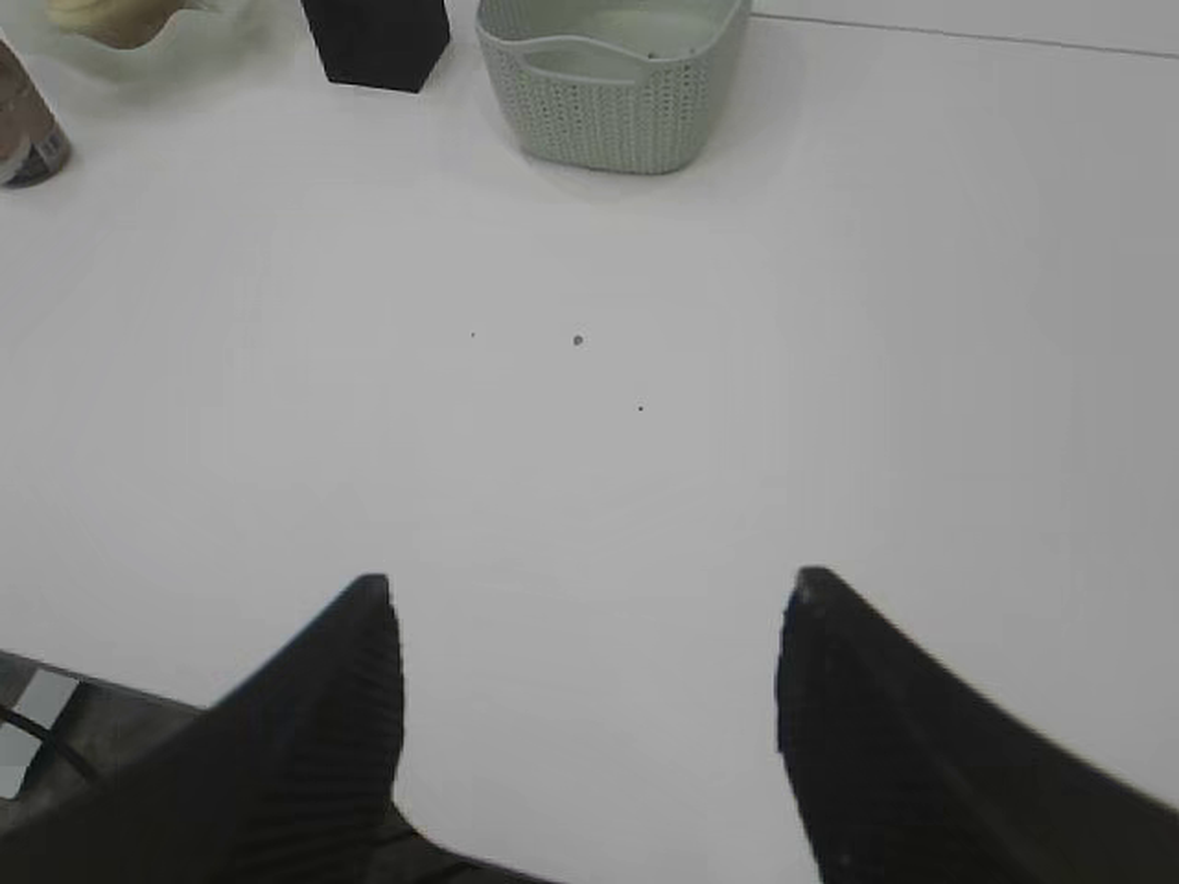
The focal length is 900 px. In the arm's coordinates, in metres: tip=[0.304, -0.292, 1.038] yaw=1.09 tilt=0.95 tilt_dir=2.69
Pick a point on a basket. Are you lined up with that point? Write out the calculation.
Basket: at (608, 83)
Spot straight below the gripper: (608, 820)
Gap right in the image ≈ 0.012 m
Gap up in the image ≈ 0.377 m
Image right, in the arm's axes = (cos(yaw), sin(yaw)) = (cos(1.09), sin(1.09)) = (0.462, 0.887)
Image up, in the arm's axes = (-sin(yaw), cos(yaw)) = (-0.887, 0.462)
Move = gap right × image right + gap up × image up = 0.012 × (0.462, 0.887) + 0.377 × (-0.887, 0.462) = (-0.329, 0.185) m
Goal = tip + move = (0.304, -0.292) + (-0.329, 0.185) = (-0.025, -0.107) m
Distance to move = √((-0.329)² + 0.185²) = 0.377 m
Lined up (within 0.02 m)? 0.377 ≥ 0.02, so no
